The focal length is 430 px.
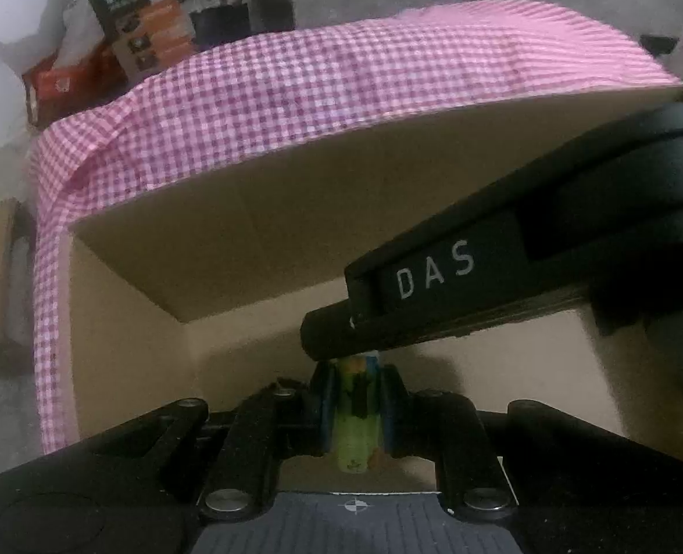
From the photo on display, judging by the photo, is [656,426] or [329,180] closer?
[329,180]

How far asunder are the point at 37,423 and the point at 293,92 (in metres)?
0.832

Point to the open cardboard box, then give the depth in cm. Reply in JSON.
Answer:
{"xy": [264, 213], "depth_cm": 18.3}

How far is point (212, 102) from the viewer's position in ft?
0.958

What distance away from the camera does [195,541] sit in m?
0.053

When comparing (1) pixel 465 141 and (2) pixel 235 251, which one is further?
(2) pixel 235 251

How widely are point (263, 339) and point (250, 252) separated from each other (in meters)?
0.060

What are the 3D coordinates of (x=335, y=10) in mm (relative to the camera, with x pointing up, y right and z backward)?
(794, -26, -1133)

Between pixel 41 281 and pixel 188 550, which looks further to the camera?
pixel 41 281

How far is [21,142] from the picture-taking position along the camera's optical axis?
986mm

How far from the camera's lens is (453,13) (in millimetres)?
364

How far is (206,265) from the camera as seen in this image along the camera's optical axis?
0.202 metres

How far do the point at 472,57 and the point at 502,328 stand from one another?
0.726 ft

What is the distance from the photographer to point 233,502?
0.202ft

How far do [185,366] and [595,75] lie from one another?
15.52 inches

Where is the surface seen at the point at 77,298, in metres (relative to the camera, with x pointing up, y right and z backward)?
(-0.008, -0.097, -0.140)

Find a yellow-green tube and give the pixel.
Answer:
(354, 429)

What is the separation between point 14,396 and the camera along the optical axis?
2.361ft

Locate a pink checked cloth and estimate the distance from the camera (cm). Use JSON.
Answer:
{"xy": [356, 74], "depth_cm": 30.2}

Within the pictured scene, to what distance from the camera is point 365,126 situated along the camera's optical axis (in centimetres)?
15.5
